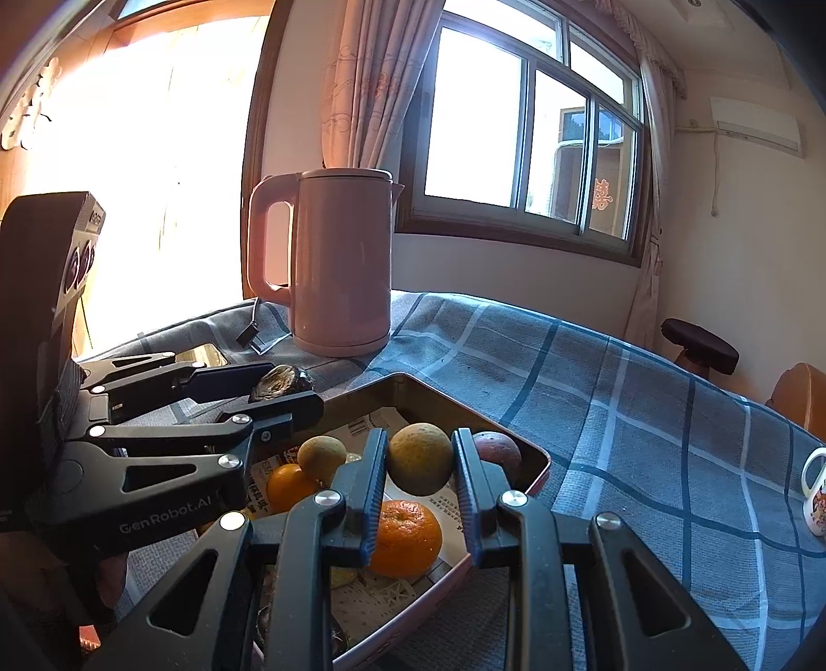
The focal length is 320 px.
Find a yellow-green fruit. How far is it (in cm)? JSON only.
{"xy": [419, 452], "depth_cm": 10.5}
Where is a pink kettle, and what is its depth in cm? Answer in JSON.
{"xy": [336, 294], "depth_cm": 36.7}
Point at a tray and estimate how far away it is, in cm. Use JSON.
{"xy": [417, 401], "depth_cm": 26.4}
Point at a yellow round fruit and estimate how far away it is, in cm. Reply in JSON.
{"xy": [288, 483], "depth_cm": 16.7}
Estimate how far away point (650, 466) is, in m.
0.23
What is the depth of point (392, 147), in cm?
92.8
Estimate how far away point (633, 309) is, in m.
1.90
